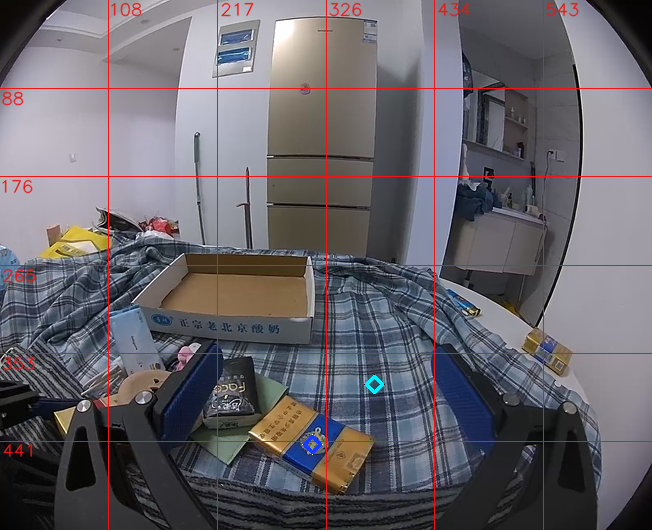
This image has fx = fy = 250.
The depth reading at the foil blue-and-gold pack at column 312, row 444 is fifteen centimetres.
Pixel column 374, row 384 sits twenty-four centimetres from the camera.
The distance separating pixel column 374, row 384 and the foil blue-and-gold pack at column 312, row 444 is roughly ten centimetres.
